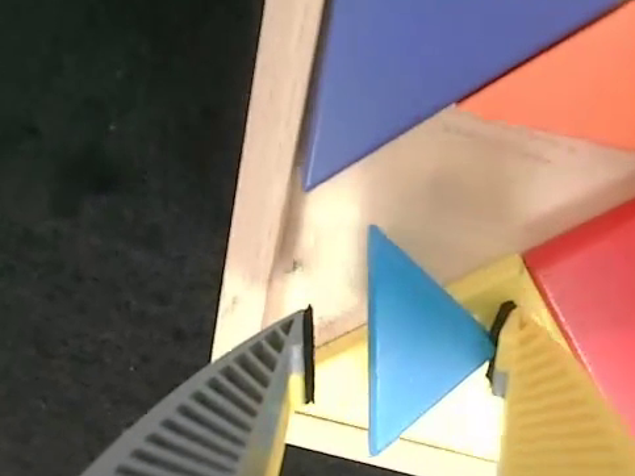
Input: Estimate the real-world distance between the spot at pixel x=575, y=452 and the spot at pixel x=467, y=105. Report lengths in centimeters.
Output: About 6.4 centimeters, straight-line.
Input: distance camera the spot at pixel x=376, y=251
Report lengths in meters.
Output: 0.123 meters.
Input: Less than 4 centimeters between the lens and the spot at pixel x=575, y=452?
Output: no
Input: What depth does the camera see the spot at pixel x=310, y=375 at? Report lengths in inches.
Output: It's 4.6 inches away.
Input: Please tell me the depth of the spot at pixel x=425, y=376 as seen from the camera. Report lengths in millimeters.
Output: 123 millimeters from the camera.
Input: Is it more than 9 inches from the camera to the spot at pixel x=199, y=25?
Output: no
